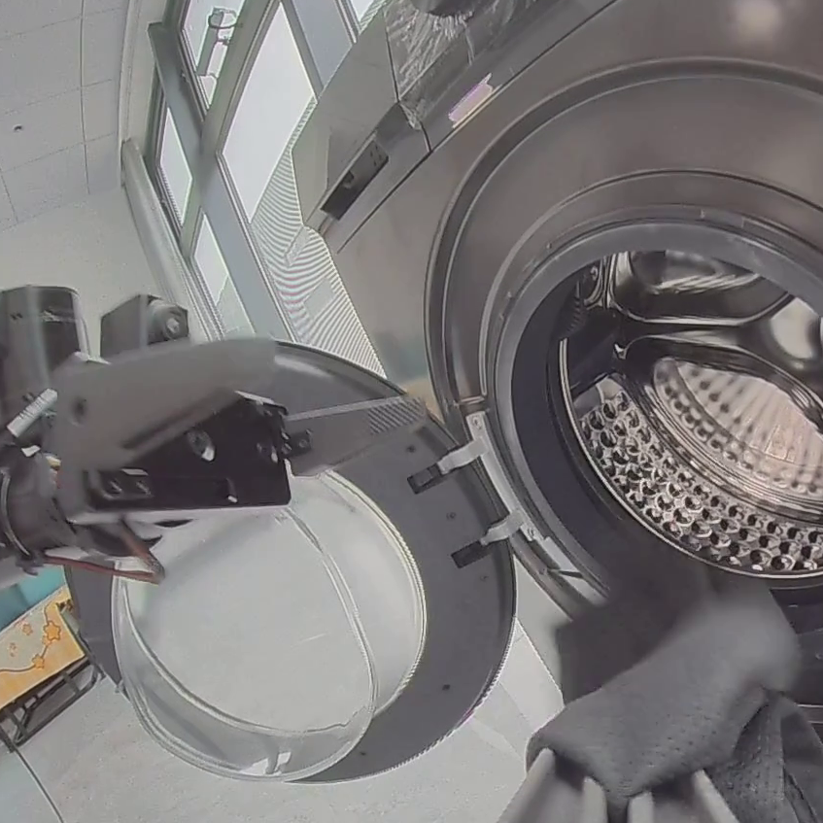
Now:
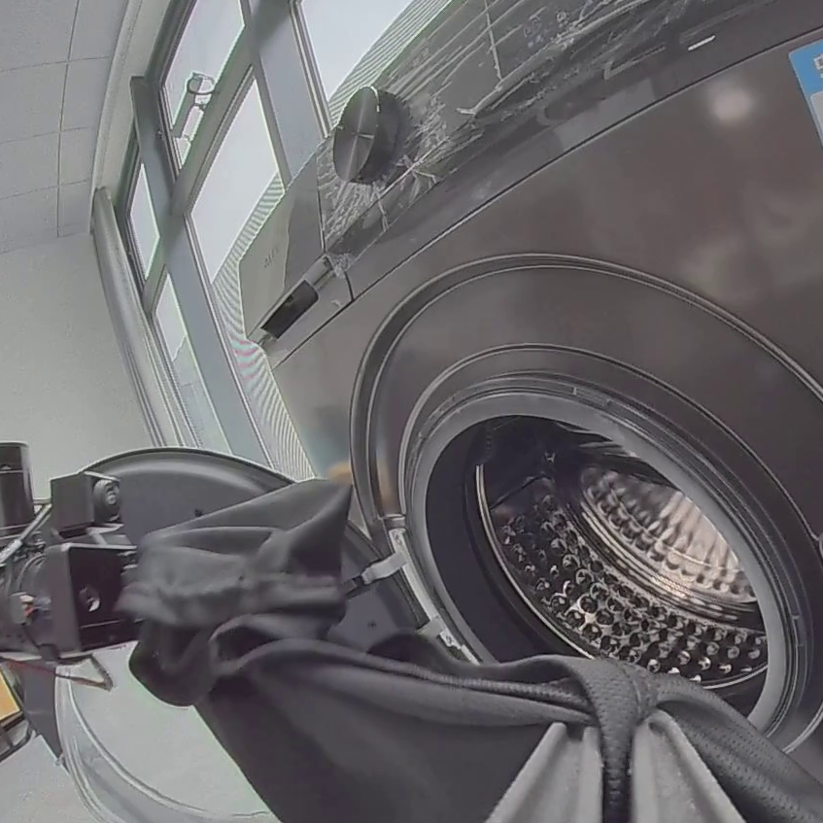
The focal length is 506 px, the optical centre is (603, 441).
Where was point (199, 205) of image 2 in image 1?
[231, 141]
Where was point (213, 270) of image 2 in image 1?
[250, 206]
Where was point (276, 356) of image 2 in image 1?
[336, 240]
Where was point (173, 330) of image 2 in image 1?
[214, 273]
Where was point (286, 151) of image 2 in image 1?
[318, 67]
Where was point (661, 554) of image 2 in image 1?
[737, 454]
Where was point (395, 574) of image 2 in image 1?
[474, 463]
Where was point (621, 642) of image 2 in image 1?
[702, 540]
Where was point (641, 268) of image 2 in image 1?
[786, 65]
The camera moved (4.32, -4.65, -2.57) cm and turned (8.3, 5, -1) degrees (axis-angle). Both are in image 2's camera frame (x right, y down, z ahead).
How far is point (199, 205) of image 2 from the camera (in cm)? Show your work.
Match in image 1: (231, 141)
Lens distortion: too large to triangulate
Depth by eye ~ 194.2 cm
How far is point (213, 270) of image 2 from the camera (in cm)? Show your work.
Match in image 1: (250, 206)
Lens distortion: too large to triangulate
Depth by eye ~ 201.9 cm
